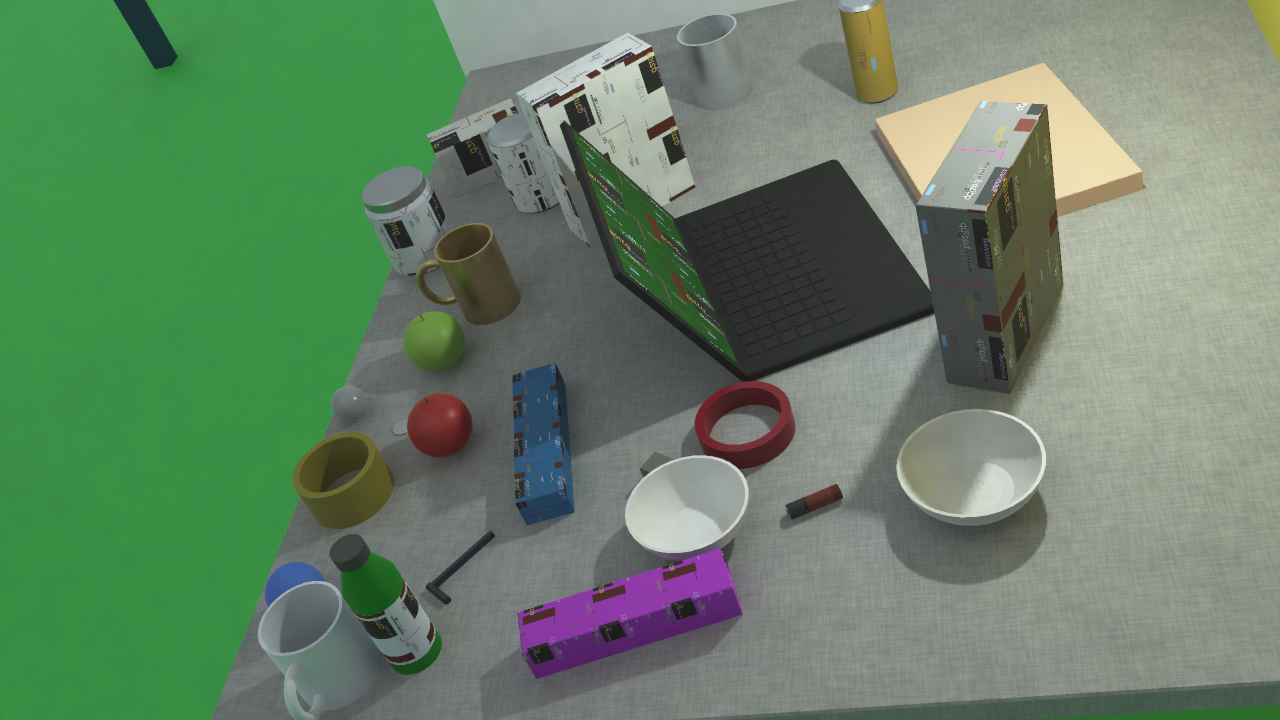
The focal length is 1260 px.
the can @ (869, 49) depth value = 1.53 meters
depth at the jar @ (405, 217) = 1.53 meters
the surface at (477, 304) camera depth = 1.46 meters
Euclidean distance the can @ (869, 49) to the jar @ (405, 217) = 0.60 meters
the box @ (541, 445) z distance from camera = 1.24 meters
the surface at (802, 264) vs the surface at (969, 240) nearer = The surface at (969, 240)
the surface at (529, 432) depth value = 1.26 meters
